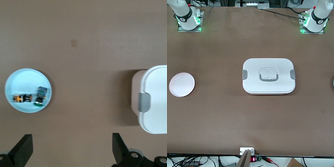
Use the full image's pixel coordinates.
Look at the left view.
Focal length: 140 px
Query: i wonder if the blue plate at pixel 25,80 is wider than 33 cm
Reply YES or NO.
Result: NO
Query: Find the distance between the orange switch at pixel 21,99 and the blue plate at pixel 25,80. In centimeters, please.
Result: 7.6 cm
